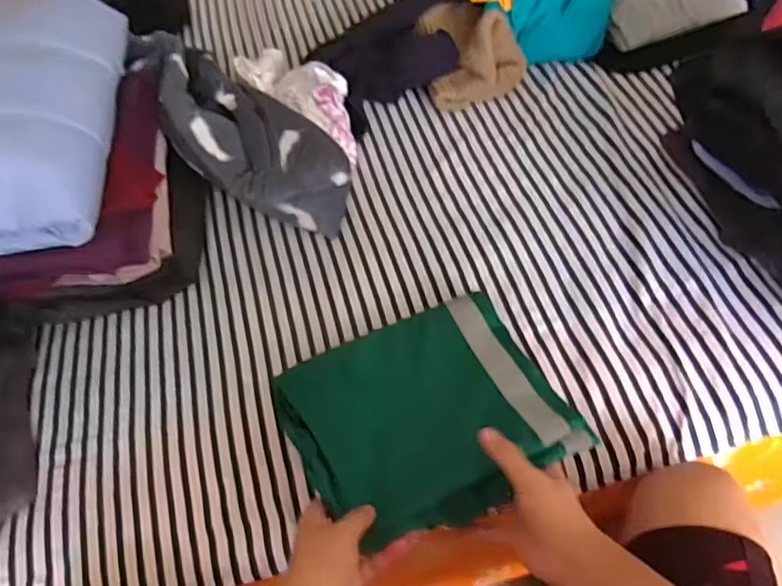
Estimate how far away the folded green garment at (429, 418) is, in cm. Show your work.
Edges: (305, 482), (539, 371)
Actual span ≈ 28.0 cm
Span in the image = sqrt((539 - 305)^2 + (482 - 371)^2) = 259 px
Focal length ≈ 580 px
Depth = focal length * actual span / span in the image = 580 * 28.0 / 259 = 62.7 cm
